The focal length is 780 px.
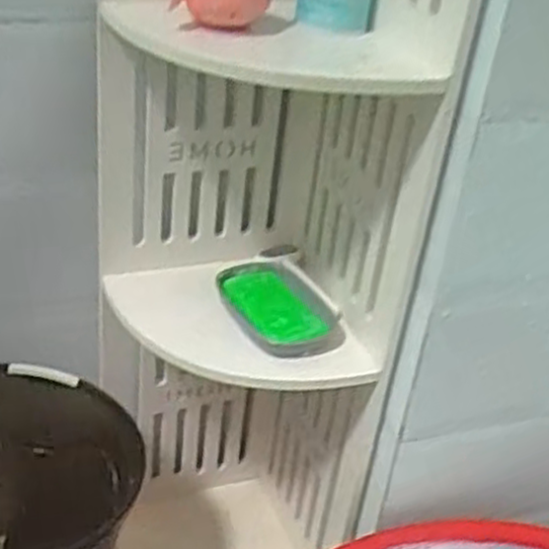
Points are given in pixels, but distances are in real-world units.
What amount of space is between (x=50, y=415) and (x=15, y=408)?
0.118ft

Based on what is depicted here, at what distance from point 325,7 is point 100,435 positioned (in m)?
0.49

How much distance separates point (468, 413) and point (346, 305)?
0.15 meters

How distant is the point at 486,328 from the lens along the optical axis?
65.6 cm

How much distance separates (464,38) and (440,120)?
0.195 feet

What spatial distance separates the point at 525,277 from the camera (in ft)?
2.08

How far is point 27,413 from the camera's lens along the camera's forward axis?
0.79 meters

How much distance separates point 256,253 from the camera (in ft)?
2.66

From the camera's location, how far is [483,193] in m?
0.58

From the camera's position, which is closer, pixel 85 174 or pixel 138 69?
pixel 138 69

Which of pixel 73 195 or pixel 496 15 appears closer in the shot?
pixel 496 15

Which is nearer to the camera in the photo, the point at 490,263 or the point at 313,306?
the point at 490,263

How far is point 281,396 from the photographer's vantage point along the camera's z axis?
89.8 cm

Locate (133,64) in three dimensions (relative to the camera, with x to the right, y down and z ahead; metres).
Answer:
(-0.110, -0.164, 0.607)

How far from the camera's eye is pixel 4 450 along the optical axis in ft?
2.63

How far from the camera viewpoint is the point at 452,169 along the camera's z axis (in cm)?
56.9

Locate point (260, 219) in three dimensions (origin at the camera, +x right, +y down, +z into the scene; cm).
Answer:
(-1.5, -5.6, 79.4)

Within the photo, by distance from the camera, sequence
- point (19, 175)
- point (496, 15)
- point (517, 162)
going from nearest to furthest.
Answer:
1. point (496, 15)
2. point (517, 162)
3. point (19, 175)

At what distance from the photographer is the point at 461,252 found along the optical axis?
60.7 cm

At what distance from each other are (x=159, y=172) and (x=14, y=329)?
22.8 cm

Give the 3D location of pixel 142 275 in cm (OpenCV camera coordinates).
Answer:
(-12.7, 0.1, 75.3)

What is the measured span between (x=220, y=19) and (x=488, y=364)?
365mm

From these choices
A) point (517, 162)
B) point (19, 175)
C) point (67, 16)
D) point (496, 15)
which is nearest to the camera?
point (496, 15)
